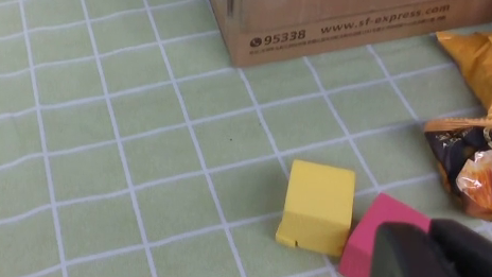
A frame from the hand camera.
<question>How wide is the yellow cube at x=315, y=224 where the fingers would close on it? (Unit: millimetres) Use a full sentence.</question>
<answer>The real width of the yellow cube at x=315, y=224 is roughly 37mm.</answer>
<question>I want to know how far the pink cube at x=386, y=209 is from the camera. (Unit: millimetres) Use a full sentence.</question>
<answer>The pink cube at x=386, y=209 has a depth from the camera of 359mm.</answer>
